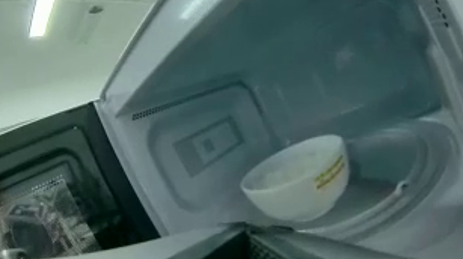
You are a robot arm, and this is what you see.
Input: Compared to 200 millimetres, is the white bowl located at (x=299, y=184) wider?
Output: no
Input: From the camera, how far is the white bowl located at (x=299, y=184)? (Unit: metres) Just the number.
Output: 0.152
